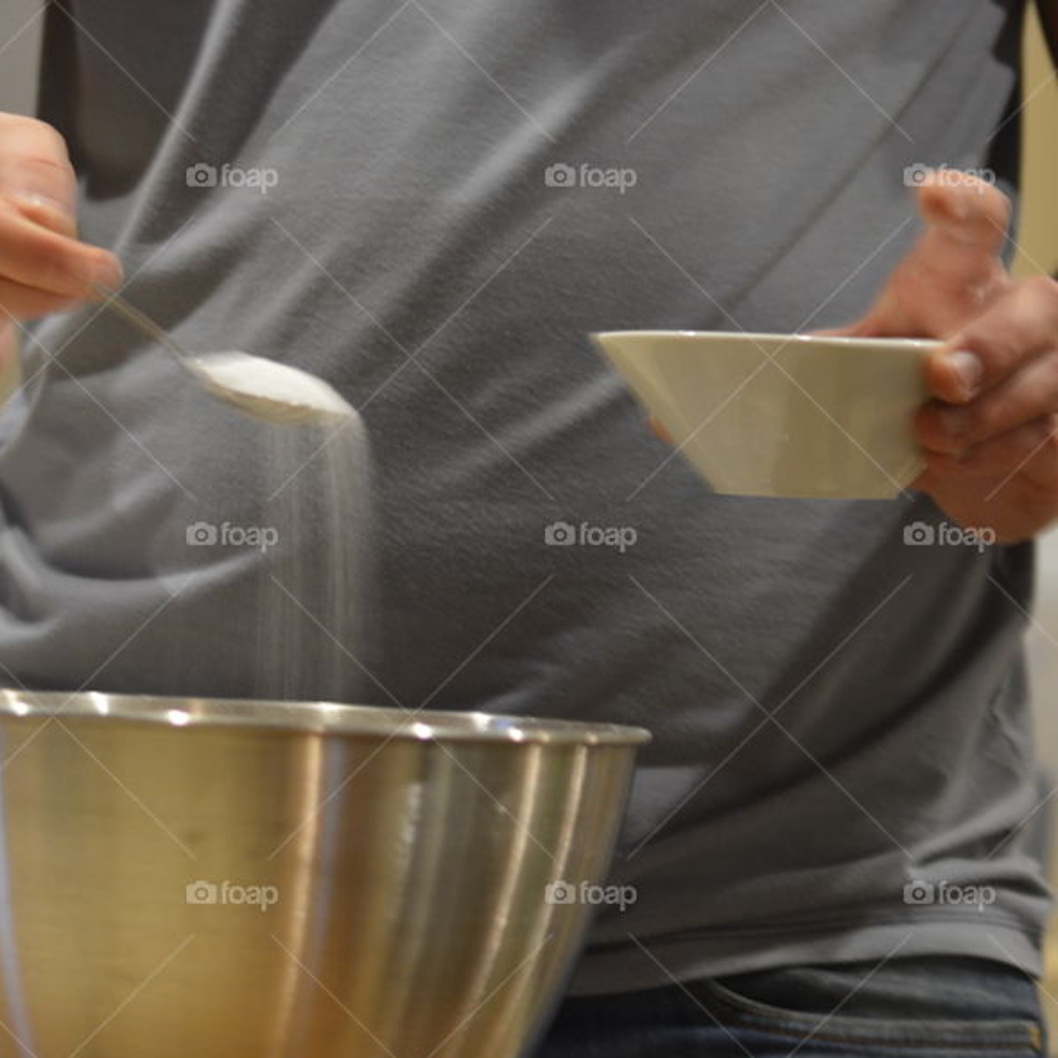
depth of the white ceramic bowl at (782,406)
No need to be exact. Answer in a sentence.

I'd say 989 mm.

Guess how far the spoon at (244,377) is from the lens. No need to be exact. Tell me briefly.

About 1058 mm.

